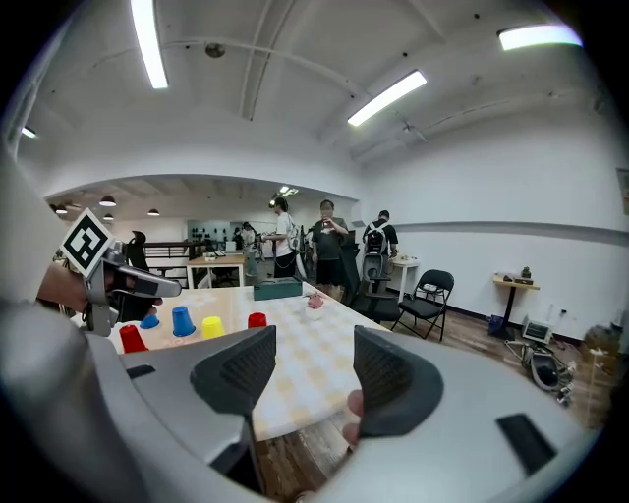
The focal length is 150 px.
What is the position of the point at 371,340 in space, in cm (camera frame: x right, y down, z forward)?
(3.0, 4.8, 7.4)

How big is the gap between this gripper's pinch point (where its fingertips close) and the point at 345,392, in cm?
22.4

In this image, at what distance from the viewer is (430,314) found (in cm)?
107.4

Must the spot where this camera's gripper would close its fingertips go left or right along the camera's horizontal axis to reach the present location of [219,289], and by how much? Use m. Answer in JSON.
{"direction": "left", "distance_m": 0.510}

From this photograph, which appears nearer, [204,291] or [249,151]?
[204,291]

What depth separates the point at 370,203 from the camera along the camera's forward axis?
3167 mm

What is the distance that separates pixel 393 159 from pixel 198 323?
362.2 centimetres

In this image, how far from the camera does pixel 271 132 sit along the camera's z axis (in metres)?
2.242

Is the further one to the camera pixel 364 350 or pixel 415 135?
pixel 415 135

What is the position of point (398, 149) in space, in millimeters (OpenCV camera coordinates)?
(1637, -2128, 2395)

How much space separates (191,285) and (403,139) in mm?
4106

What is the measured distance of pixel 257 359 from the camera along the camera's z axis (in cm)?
6.9

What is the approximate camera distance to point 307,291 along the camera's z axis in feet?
2.487

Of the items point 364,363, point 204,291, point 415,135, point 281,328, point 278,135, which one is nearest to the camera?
point 364,363

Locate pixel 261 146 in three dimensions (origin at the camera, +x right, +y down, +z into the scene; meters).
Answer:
(-1.000, -1.965, 2.241)

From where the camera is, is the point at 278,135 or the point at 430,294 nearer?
the point at 430,294

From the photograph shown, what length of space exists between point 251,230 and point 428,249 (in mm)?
3815

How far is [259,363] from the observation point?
71mm

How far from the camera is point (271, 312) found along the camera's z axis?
504 millimetres

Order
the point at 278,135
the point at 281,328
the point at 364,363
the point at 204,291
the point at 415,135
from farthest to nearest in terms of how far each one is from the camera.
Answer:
the point at 278,135 → the point at 415,135 → the point at 204,291 → the point at 281,328 → the point at 364,363

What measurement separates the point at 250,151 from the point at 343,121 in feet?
5.715

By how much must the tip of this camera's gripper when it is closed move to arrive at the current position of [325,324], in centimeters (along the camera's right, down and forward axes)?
(3.4, 16.8, 34.0)

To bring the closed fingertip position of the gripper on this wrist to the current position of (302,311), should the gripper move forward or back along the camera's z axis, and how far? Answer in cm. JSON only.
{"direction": "forward", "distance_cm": 42.3}

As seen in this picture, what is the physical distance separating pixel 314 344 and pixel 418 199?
2.828 meters

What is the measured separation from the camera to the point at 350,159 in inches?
122.92

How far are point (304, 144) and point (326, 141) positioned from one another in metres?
0.464

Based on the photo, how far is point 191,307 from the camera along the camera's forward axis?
458 millimetres
